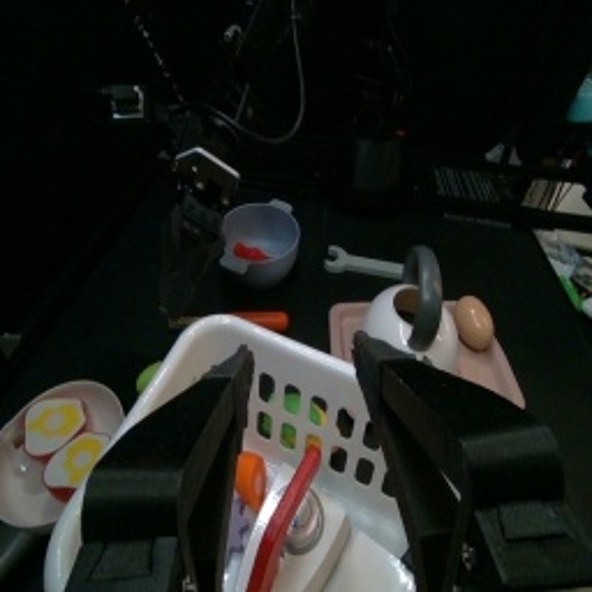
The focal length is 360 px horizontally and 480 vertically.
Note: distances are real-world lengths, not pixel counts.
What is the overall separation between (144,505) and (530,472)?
0.076m

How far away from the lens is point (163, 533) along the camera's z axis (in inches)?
2.71

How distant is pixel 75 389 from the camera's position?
37.7 centimetres

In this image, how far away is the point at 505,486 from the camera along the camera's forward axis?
71 millimetres

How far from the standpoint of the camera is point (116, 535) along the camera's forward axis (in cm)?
6.9

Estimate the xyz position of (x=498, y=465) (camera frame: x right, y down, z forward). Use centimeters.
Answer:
(4.0, 2.5, 7.1)

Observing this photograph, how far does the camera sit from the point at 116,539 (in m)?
0.069

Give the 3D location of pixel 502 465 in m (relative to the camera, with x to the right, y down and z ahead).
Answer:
(0.041, 0.025, 0.071)

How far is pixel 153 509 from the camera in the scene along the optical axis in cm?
6.9

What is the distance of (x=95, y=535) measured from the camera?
69 mm

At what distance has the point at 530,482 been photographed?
7.1cm

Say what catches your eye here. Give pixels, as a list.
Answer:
- white basket (278, 371)
